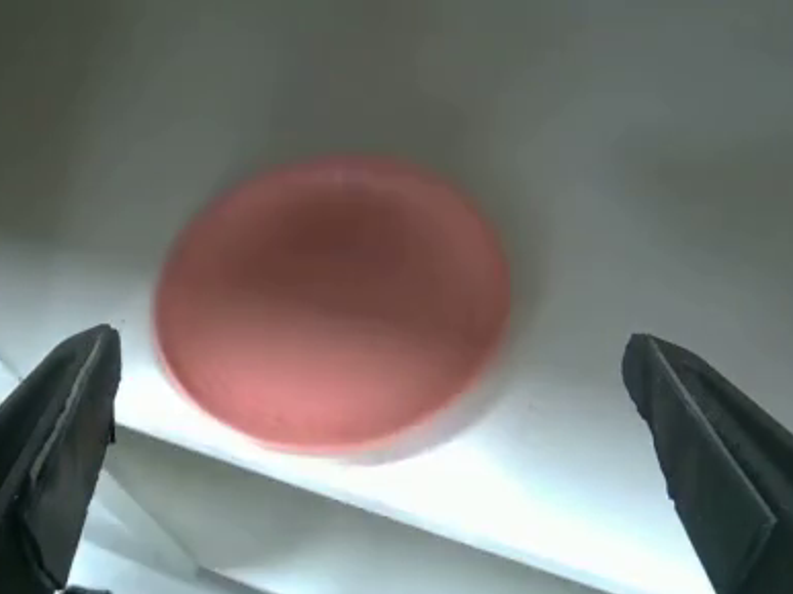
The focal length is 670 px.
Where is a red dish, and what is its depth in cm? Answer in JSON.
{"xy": [337, 295], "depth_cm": 33.7}
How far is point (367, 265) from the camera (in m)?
0.344
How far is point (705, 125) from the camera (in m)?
0.393
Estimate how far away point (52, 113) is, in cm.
47.4
